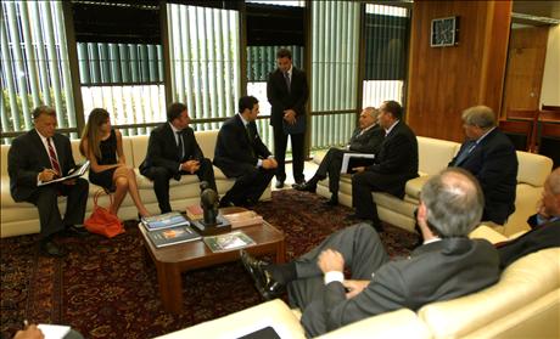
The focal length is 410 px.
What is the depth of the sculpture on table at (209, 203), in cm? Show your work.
Opposite edges: (206, 181), (208, 226)
True size ≈ 27.2 cm
Size in pixels = √((208 − 206)² + (226 − 181)²) = 45 px
Distance = focal length × true size / size in pixels = 410 × 27.2 / 45 = 247.8 cm
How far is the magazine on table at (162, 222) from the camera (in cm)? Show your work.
Opposite edges: (143, 224), (185, 217)
True size ≈ 28.4 cm
Size in pixels = √((185 − 143)² + (224 − 217)²) = 43 px
Distance = focal length × true size / size in pixels = 410 × 28.4 / 43 = 270.8 cm
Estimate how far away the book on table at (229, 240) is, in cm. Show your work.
Opposite edges: (207, 246), (250, 237)
True size ≈ 25.7 cm
Size in pixels = √((250 − 207)² + (246 − 237)²) = 44 px
Distance = focal length × true size / size in pixels = 410 × 25.7 / 44 = 239.5 cm
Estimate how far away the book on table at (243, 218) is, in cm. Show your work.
Opposite edges: (228, 221), (261, 216)
True size ≈ 22.0 cm
Size in pixels = √((261 − 228)² + (221 − 216)²) = 33 px
Distance = focal length × true size / size in pixels = 410 × 22.0 / 33 = 273.3 cm
